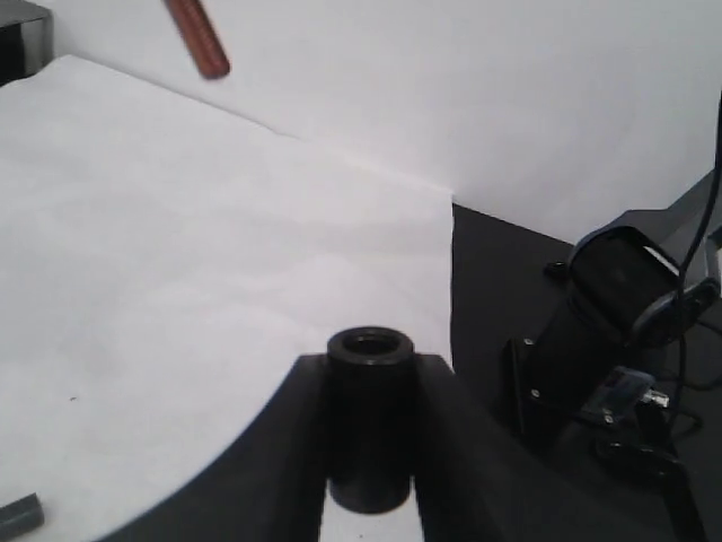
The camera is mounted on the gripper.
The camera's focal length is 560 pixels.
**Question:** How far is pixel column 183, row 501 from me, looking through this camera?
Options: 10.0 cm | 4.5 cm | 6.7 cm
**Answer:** 6.7 cm

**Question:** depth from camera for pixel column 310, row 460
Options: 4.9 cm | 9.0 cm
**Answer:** 9.0 cm

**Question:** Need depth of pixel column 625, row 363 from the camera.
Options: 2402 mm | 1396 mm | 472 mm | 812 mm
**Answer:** 472 mm

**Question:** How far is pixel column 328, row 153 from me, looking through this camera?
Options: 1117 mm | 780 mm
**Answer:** 780 mm

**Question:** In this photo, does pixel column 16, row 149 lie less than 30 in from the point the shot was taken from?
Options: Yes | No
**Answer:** Yes

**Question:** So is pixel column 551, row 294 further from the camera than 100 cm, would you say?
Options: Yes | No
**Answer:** No

